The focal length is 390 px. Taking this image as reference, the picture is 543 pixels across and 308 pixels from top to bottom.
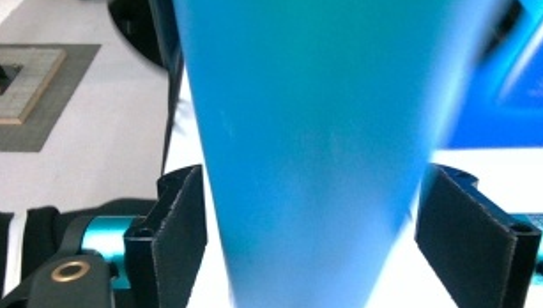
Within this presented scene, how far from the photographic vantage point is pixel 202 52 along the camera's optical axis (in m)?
0.078

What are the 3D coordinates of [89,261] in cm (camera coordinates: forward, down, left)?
(6.4, 1.8, 3.1)

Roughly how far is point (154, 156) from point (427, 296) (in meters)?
1.223

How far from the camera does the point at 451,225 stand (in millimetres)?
86

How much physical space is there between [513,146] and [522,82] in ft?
0.203

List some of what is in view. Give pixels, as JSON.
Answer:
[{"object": "bottle", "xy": [322, 133]}]

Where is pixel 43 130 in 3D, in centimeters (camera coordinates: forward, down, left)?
(144.1, -8.9, 85.7)

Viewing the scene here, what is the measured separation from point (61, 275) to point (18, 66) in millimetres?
2024

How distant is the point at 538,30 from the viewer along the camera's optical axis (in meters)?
0.227

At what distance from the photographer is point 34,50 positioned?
1.804 m

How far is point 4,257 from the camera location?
1.095ft

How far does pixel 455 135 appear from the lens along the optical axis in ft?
0.937

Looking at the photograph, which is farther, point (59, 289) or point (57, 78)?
point (57, 78)

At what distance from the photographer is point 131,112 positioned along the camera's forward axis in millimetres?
1501

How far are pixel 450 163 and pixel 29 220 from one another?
392mm

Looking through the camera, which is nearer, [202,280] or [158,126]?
[202,280]

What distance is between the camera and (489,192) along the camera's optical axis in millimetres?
273

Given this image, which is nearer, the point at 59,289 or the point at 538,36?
the point at 59,289
